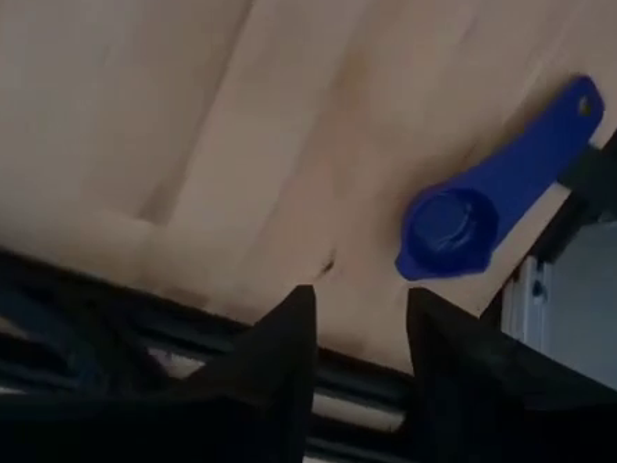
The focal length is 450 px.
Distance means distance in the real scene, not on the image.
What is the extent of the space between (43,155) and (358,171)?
15.5 cm

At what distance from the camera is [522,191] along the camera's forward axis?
23.5 centimetres

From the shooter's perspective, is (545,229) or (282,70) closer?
(282,70)

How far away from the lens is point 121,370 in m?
0.237

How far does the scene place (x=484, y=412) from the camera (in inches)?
2.66

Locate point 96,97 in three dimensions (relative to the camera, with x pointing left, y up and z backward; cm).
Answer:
(9.8, 6.2, -21.0)

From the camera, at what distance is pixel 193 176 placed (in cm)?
23.2

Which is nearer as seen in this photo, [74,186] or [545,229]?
[74,186]

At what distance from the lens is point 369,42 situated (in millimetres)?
209

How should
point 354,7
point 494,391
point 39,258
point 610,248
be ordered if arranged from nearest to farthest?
1. point 494,391
2. point 354,7
3. point 39,258
4. point 610,248

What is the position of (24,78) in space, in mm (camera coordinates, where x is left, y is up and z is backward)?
(127, 68, -204)

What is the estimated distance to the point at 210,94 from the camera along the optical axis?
214 mm

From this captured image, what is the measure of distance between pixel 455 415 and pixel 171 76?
0.621 ft

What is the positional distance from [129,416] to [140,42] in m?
0.202

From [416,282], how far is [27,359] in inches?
9.01

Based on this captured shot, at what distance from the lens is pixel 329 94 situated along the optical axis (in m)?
0.218

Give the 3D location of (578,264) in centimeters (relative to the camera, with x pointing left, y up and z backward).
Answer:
(-17.1, -2.1, -27.5)

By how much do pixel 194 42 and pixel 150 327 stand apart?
155 mm

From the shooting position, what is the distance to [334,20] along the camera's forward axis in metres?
0.203

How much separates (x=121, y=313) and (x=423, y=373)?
20.2 cm

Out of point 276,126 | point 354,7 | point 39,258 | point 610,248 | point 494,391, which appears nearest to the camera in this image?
point 494,391

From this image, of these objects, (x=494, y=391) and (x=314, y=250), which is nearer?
(x=494, y=391)

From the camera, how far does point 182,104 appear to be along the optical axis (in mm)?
215
